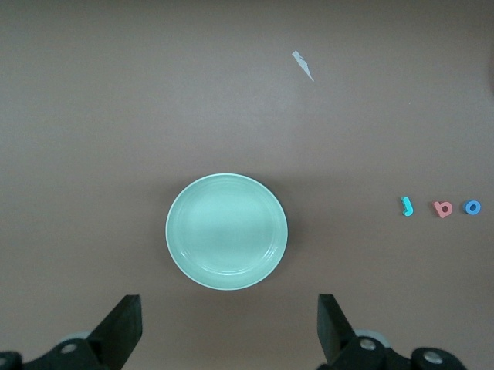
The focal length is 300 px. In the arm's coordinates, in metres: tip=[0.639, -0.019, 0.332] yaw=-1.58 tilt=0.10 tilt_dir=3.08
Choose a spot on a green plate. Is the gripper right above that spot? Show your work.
Green plate: pixel (227, 229)
Spot straight below the gripper: (244, 187)
Gap right in the picture: about -0.029 m
Gap up in the picture: about -0.071 m
Picture right, in the arm's axes = (cos(yaw), sin(yaw)) = (cos(-1.58), sin(-1.58)) = (-0.009, -1.000)
Picture up, in the arm's axes = (-sin(yaw), cos(yaw)) = (1.000, -0.009)
Move = gap right * picture right + gap up * picture up = -0.029 * (-0.009, -1.000) + (-0.071) * (1.000, -0.009) = (-0.071, 0.030) m
New position = tip + move = (0.639, -0.019) + (-0.071, 0.030) = (0.568, 0.011) m
Length of the move = sqrt((-0.071)^2 + 0.030^2) = 0.077 m
Lined up (within 0.02 m)? 0.077 >= 0.02, so no
